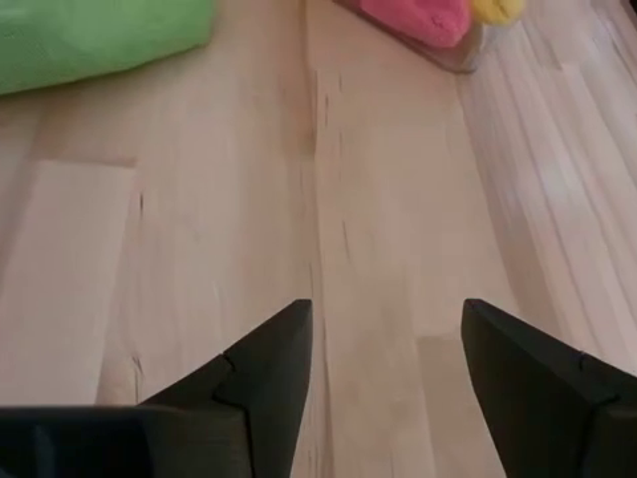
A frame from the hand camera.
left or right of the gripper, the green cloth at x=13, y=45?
left
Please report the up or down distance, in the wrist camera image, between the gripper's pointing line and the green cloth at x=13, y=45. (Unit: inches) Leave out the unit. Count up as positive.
2.8
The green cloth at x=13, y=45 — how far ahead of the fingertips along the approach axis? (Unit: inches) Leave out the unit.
4.3
